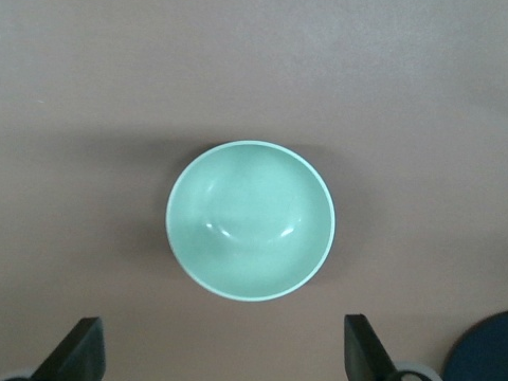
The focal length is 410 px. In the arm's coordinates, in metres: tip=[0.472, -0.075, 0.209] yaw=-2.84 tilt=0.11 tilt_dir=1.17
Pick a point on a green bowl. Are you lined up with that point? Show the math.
Green bowl: pixel (251, 215)
Going straight down, the gripper lands at: (254, 192)
Gap right in the picture ≈ -0.003 m
Gap up in the picture ≈ -0.023 m
Picture right, in the arm's axes = (cos(yaw), sin(yaw)) = (cos(-2.84), sin(-2.84)) = (-0.955, -0.297)
Picture up, in the arm's axes = (-sin(yaw), cos(yaw)) = (0.297, -0.955)
Move = gap right · picture right + gap up · picture up = -0.003 · (-0.955, -0.297) + (-0.023) · (0.297, -0.955) = (-0.004, 0.023) m
Goal = tip + move = (0.472, -0.075) + (-0.004, 0.023) = (0.468, -0.052) m
Distance to move = √((-0.004)² + 0.023²) = 0.023 m
Lined up (within 0.02 m)? 0.023 ≥ 0.02, so no
